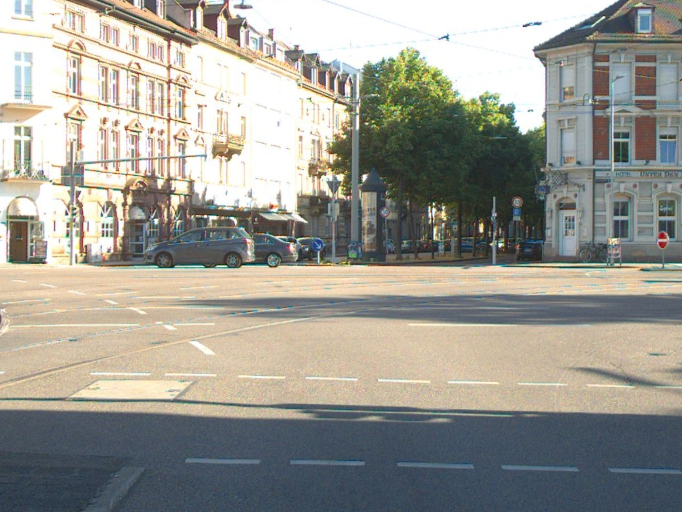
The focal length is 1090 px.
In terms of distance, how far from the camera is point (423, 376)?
11.0 meters

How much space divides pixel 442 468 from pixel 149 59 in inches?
2601

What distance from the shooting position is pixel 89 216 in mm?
63112

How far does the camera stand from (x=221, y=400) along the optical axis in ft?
30.5

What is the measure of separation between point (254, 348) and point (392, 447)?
5.75 m

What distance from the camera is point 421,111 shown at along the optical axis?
69.8 m

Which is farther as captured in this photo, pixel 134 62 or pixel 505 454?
pixel 134 62

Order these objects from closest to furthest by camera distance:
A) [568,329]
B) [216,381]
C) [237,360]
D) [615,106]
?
1. [216,381]
2. [237,360]
3. [568,329]
4. [615,106]

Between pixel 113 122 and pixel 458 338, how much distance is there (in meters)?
54.5

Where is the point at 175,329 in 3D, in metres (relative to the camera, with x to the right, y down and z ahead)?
(-2.35, 0.99, 15.51)

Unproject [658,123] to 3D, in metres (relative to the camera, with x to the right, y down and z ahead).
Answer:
(16.91, -6.72, 57.42)

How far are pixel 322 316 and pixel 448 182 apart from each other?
57885 millimetres

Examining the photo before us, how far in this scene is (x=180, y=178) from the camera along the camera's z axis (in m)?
74.3

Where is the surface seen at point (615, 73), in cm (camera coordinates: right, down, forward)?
(1463, -929, 5758)

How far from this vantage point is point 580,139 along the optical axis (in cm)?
5792

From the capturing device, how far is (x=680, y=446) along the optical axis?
7772 mm

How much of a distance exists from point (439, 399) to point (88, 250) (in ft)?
182

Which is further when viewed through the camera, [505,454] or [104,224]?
[104,224]

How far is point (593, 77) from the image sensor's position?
57.3m

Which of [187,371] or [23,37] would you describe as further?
[23,37]

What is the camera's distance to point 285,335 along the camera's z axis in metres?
14.8

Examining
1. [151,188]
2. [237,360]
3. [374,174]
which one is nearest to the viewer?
[237,360]

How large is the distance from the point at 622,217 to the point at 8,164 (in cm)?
3270
